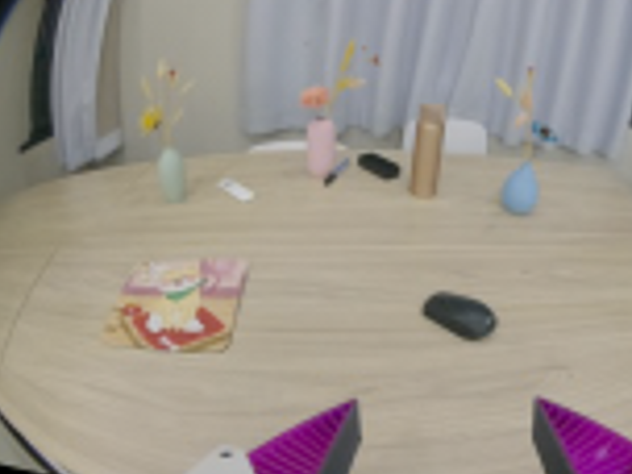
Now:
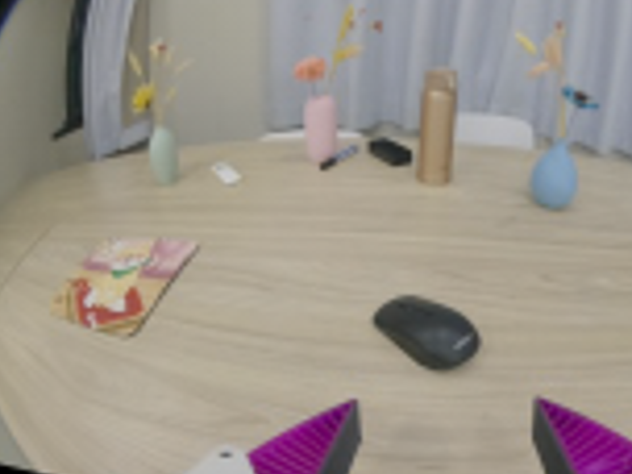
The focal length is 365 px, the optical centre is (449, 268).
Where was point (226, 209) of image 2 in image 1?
[255, 227]
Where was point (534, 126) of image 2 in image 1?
[487, 128]
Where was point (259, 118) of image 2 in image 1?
[233, 124]
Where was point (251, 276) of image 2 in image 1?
[311, 287]
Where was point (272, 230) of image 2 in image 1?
[310, 246]
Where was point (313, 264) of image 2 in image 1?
[358, 273]
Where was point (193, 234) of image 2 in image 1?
[235, 253]
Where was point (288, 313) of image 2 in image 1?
[357, 314]
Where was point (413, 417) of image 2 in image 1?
[467, 372]
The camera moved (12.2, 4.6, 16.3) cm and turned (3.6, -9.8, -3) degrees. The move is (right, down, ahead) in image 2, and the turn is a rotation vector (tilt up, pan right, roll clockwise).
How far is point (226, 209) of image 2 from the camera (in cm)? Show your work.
In image 1: (255, 227)
Lens distortion: too large to triangulate
Depth ~ 53.3 cm
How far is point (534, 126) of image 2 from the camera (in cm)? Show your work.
In image 1: (487, 128)
Lens distortion: too large to triangulate
Depth ~ 130.5 cm
